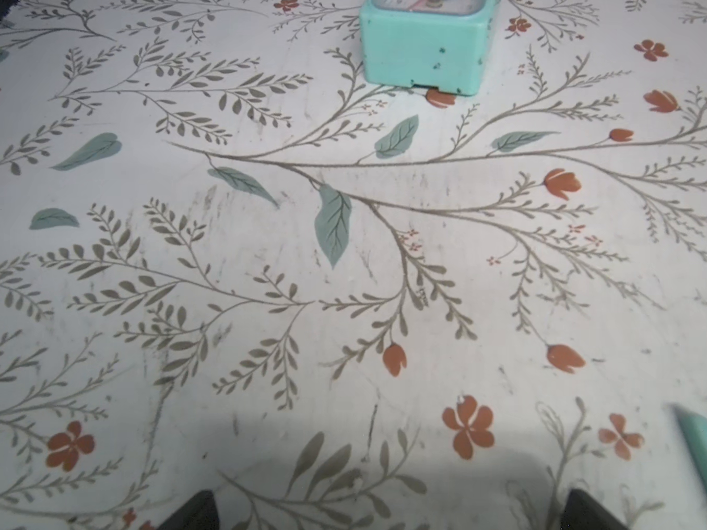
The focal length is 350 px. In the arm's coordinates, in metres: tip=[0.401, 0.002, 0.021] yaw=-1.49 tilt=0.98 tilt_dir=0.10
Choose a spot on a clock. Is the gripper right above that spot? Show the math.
Clock: at (425, 35)
Going straight down, the gripper lands at: (389, 507)
Gap right in the picture ≈ 0.018 m
Gap up in the picture ≈ 0.173 m
Picture right, in the arm's axes = (cos(yaw), sin(yaw)) = (cos(-1.49), sin(-1.49)) = (0.081, -0.997)
Picture up, in the arm's axes = (-sin(yaw), cos(yaw)) = (0.997, 0.081)
Move = gap right * picture right + gap up * picture up = 0.018 * (0.081, -0.997) + 0.173 * (0.997, 0.081) = (0.174, -0.004) m
Goal = tip + move = (0.401, 0.002) + (0.174, -0.004) = (0.575, -0.002) m
Distance to move = sqrt(0.174^2 + (-0.004)^2) = 0.174 m
Lined up (within 0.02 m)? 0.174 >= 0.02, so no
